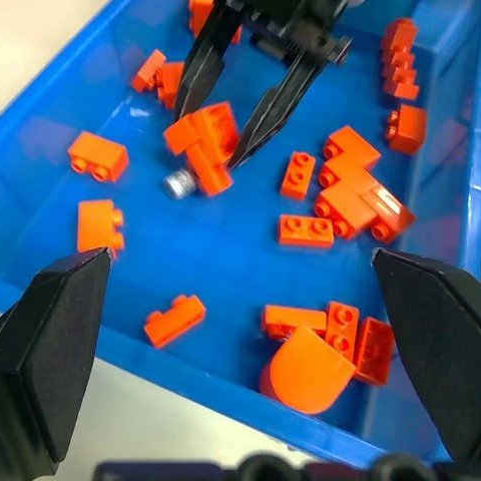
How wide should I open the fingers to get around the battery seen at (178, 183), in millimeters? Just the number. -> 19
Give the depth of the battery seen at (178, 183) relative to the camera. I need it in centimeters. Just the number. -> 22.5
